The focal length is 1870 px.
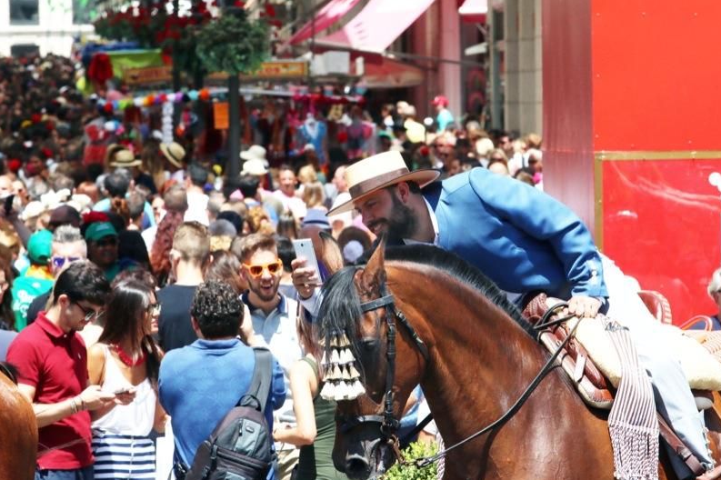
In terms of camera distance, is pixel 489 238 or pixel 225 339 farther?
pixel 225 339

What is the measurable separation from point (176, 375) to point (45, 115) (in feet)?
117

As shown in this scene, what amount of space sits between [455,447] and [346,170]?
4.36 feet

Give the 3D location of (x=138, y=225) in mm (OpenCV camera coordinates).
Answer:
(-2050, -139, 17287)

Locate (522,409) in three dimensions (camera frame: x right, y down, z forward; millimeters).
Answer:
(586, 614, 6769)

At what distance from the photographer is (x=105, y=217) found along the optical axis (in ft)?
47.0

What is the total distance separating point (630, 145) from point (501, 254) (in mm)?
3921

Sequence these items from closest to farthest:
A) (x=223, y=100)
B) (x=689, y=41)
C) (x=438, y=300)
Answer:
(x=438, y=300) → (x=689, y=41) → (x=223, y=100)

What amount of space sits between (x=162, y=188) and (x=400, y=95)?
2984 centimetres

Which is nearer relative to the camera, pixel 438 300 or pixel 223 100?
pixel 438 300

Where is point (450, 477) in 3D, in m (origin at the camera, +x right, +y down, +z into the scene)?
(0.33, 0.87, 6.82)

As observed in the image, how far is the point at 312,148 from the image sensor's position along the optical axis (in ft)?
88.2

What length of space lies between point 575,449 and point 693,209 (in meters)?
4.51

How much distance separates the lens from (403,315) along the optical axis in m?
6.31

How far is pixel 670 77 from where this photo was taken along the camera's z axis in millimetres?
10963

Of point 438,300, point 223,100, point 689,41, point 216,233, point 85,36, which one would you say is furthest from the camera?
point 85,36

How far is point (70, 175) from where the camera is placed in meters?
22.9

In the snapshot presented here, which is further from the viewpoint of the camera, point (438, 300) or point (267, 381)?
point (267, 381)

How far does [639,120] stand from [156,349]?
326cm

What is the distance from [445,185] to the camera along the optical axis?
730 cm

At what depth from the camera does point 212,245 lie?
44.5 ft

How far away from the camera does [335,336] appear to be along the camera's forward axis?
6.14 meters

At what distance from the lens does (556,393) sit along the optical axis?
6.89 metres
